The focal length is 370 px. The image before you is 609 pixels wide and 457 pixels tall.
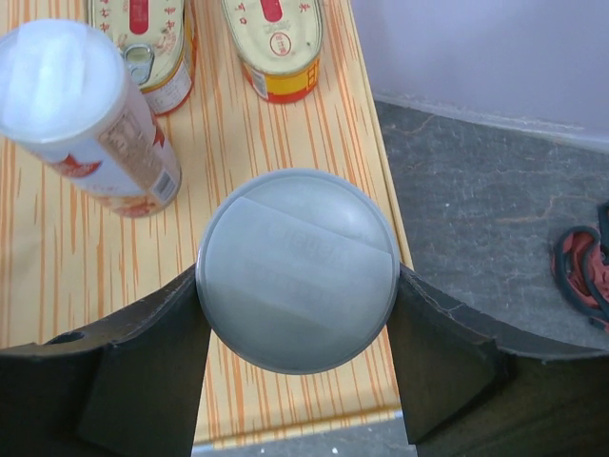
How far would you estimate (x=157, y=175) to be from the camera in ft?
0.790

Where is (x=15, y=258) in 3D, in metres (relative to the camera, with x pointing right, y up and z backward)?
(-0.203, -0.020, -0.258)

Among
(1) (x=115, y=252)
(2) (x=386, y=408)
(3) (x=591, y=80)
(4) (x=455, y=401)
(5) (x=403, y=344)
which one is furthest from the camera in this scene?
(3) (x=591, y=80)

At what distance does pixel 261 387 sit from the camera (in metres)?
0.247

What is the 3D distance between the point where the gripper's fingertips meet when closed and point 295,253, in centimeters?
3.2

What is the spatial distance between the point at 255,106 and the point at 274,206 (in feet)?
0.665

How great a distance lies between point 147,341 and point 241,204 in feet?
0.184

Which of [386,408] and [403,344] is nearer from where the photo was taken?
[403,344]

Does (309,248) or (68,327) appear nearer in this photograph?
(309,248)

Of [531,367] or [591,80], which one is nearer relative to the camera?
[531,367]

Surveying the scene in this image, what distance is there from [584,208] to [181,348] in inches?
27.40

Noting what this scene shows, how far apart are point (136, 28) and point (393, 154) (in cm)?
44.4

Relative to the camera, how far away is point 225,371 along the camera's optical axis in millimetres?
249

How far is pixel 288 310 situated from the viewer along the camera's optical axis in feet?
0.381

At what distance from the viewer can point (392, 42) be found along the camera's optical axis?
1.737 ft

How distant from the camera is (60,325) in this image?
25.0cm

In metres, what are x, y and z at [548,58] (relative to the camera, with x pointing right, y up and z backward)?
(0.333, 0.233, -0.501)

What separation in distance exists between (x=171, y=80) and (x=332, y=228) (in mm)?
212

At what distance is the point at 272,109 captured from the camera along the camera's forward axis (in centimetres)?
30.0

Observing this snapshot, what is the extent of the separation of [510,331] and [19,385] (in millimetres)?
88

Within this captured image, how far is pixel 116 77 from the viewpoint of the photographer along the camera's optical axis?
17.2 cm

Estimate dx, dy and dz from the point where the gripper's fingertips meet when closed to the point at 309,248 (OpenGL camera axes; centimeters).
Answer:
(0.4, 1.1, 3.0)

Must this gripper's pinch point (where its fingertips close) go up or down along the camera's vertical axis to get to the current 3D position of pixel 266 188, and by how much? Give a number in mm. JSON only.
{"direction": "up", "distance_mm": 30}

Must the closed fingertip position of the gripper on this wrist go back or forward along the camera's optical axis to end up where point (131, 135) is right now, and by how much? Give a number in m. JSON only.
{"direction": "forward", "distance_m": 0.045}

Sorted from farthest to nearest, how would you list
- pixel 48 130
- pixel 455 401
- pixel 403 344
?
1. pixel 48 130
2. pixel 403 344
3. pixel 455 401

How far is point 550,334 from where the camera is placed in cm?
54.1

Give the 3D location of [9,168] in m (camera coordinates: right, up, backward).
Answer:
(-0.219, 0.045, -0.274)
